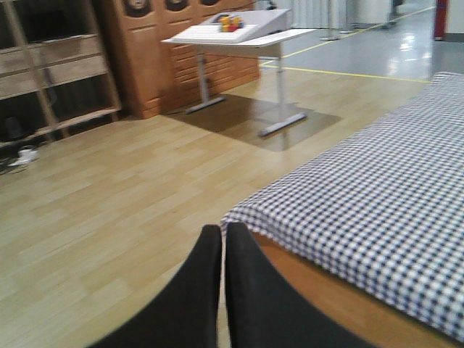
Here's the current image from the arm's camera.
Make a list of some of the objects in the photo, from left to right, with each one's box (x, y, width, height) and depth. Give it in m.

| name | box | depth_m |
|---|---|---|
| wooden shelf | [0, 71, 38, 29] | 2.797 |
| wooden shelf | [0, 126, 53, 22] | 3.039 |
| wooden shelf | [0, 33, 98, 21] | 2.800 |
| wooden shelf | [28, 34, 74, 33] | 3.001 |
| wooden shelf | [47, 55, 61, 31] | 3.103 |
| wooden shelf | [55, 107, 63, 22] | 3.319 |
| wooden cabinet | [94, 0, 165, 118] | 3.355 |
| checkered cloth | [222, 72, 242, 270] | 0.845 |

